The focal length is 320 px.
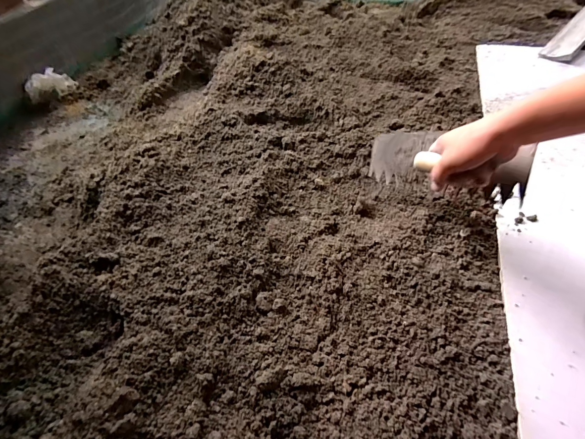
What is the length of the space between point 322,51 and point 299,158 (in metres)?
0.548

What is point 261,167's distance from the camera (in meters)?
0.695

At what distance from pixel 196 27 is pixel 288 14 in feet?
1.267

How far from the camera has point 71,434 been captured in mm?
392

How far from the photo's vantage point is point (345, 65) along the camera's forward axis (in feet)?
3.321

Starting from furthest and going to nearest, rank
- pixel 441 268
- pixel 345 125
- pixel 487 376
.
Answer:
pixel 345 125 → pixel 441 268 → pixel 487 376

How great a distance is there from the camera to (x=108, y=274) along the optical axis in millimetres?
554

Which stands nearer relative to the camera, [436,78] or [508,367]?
[508,367]

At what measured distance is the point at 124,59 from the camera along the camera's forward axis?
4.088 ft

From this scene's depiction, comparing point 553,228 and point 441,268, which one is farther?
point 553,228

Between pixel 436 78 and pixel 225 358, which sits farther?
pixel 436 78

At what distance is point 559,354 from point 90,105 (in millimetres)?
1428

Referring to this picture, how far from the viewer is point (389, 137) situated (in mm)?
602

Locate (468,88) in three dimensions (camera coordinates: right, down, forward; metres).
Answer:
(0.495, -0.367, 0.892)

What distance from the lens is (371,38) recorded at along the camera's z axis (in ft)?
3.592

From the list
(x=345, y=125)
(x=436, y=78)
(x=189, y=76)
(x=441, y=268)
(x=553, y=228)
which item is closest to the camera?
(x=441, y=268)

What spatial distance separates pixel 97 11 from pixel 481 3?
1.564m

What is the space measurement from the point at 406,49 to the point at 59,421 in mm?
1284

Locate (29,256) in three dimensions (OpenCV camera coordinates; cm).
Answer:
(-56.3, 7.9, 67.9)

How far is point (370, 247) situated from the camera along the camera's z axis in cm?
56.1

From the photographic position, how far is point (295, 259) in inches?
22.49

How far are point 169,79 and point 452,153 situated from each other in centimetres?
96.1

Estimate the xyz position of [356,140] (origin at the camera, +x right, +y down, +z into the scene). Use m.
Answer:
(0.152, -0.186, 0.747)
